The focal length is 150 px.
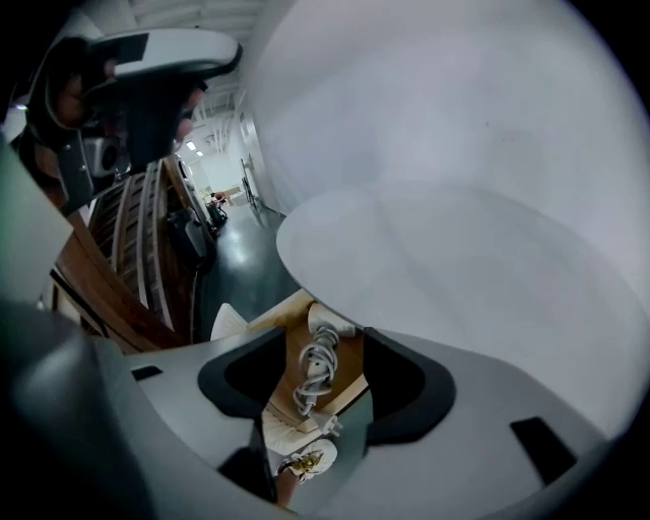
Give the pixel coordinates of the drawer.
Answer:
(352, 369)

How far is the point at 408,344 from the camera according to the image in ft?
0.20

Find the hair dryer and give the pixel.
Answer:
(327, 320)

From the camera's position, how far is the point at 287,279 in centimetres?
131.5

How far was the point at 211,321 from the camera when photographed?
1.01 meters

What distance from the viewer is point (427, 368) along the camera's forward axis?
0.04 meters

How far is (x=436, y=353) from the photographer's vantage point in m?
0.05
